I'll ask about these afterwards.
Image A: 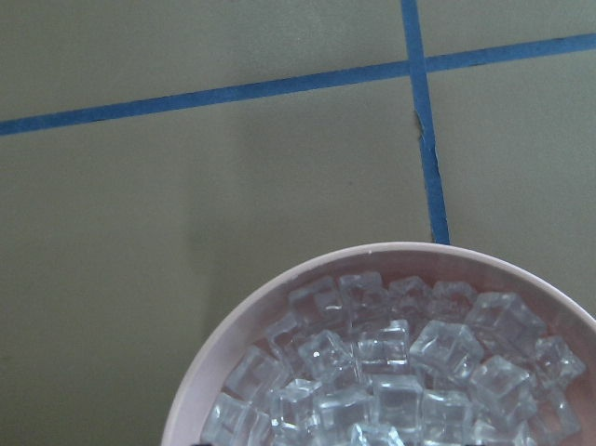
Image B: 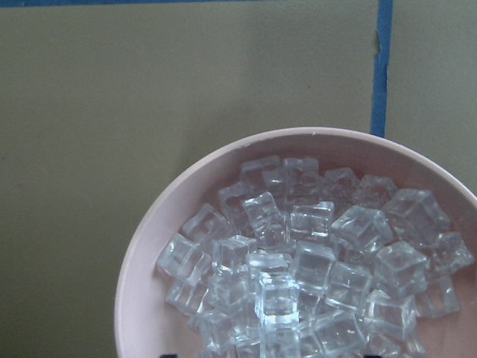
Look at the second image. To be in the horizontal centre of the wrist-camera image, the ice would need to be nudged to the left.
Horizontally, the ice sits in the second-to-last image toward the right.
